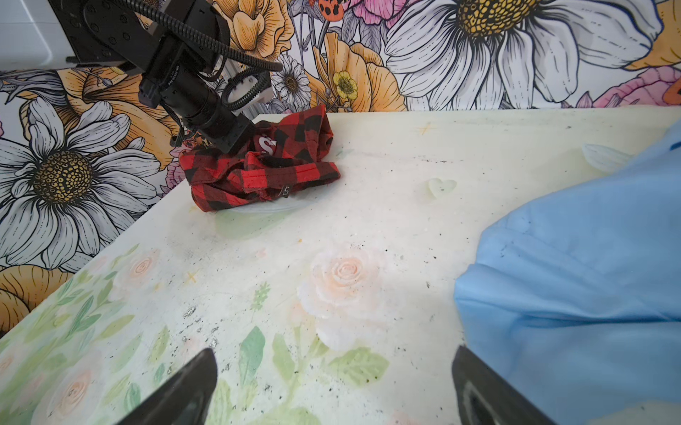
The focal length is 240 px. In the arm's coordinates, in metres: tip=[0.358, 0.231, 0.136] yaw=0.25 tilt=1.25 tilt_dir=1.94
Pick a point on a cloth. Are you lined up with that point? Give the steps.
Cloth: at (277, 165)
Spot straight below the gripper: (388, 409)
Offset right in the picture ≈ -0.118 m
Offset up in the picture ≈ 0.295 m
Picture right, in the arm's axes = (cos(yaw), sin(yaw)) = (cos(0.25), sin(0.25)) = (0.969, 0.247)
Picture up, in the arm's axes = (-sin(yaw), cos(yaw)) = (-0.247, 0.969)
Move = offset right × picture right + offset up × picture up = -0.118 × (0.969, 0.247) + 0.295 × (-0.247, 0.969) = (-0.187, 0.257) m
Goal = tip + move = (0.358, 0.231) + (-0.187, 0.257) = (0.171, 0.488) m
Distance to move = √((-0.187)² + 0.257²) = 0.318 m
Lined up (within 0.02 m)? 0.318 ≥ 0.02, so no
